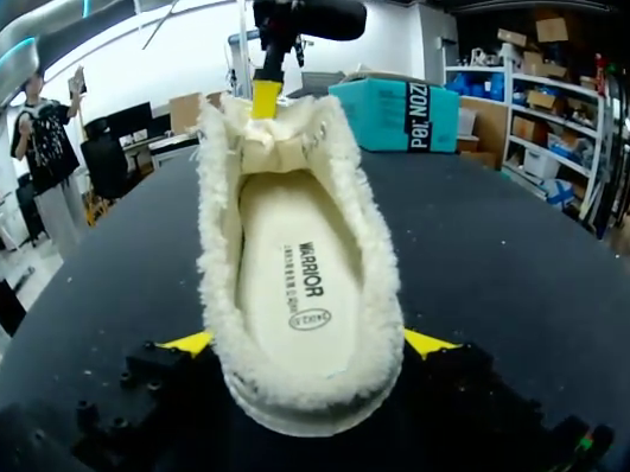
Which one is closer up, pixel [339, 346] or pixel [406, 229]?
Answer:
pixel [339, 346]
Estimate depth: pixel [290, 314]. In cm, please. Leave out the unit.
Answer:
9.8
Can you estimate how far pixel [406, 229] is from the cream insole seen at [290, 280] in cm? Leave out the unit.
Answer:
12.8
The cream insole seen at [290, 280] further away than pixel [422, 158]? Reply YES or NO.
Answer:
NO
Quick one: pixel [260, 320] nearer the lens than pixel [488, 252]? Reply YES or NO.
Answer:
YES
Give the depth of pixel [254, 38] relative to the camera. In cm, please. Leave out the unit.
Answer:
129.6
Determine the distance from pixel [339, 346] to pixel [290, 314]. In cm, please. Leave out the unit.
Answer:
2.6
